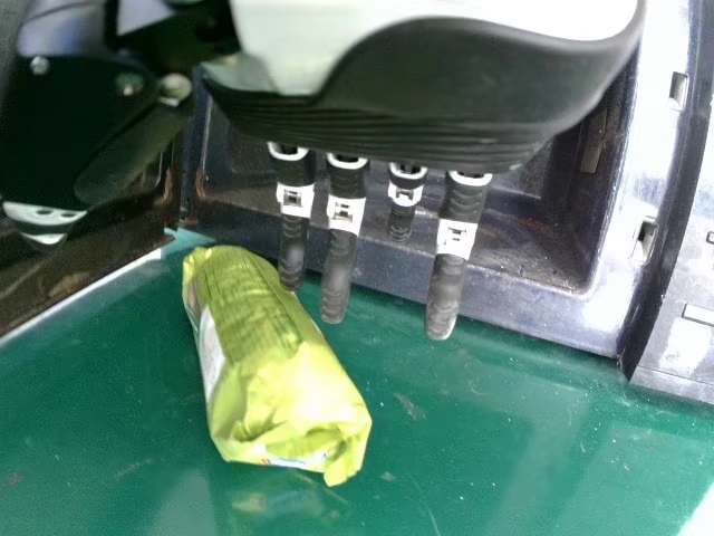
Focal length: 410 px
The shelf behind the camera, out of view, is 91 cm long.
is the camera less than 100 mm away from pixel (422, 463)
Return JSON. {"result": false}
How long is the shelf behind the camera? 91 cm
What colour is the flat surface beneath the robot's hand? The surface is dark green.
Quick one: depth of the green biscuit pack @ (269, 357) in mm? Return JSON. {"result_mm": 119}
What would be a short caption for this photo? Robot hand above a wrapped packet
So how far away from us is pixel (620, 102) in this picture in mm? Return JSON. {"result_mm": 228}
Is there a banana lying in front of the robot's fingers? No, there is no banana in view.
